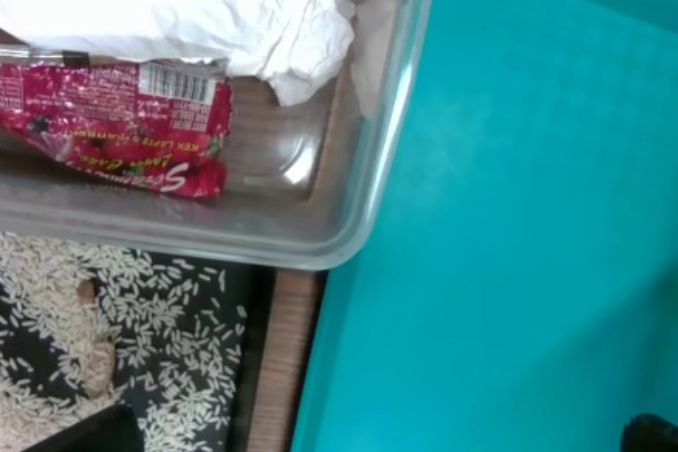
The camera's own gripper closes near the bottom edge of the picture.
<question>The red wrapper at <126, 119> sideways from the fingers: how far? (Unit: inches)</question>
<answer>About 4.6 inches to the left, I think.</answer>
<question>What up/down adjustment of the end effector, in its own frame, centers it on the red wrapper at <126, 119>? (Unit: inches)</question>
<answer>Move the gripper 1.1 inches up.</answer>
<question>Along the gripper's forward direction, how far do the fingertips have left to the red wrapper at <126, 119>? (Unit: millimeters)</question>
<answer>The red wrapper at <126, 119> is 159 millimeters ahead.</answer>
